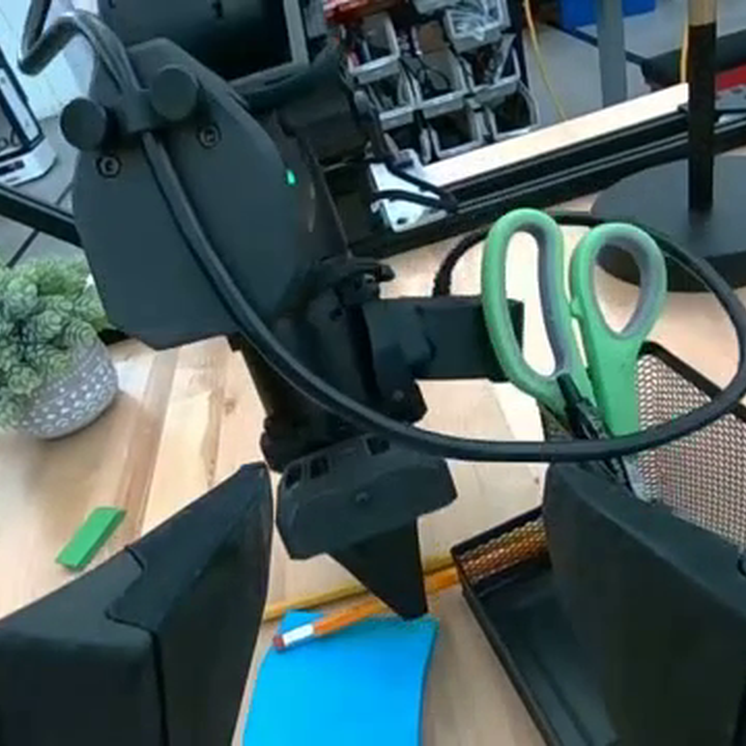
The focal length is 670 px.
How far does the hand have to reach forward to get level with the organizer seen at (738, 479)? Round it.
11 cm in the pointing direction.
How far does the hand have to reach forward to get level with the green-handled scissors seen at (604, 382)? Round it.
13 cm in the pointing direction.
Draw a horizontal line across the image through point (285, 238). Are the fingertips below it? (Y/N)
Y.
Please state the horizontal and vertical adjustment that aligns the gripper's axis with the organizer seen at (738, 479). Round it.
It's 13 cm right and 6 cm down.
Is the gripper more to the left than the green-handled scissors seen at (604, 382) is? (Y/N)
Y.
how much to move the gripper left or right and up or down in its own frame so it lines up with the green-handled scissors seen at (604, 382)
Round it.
You'd move 8 cm right and 3 cm down.
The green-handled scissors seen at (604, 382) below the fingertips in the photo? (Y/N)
N.
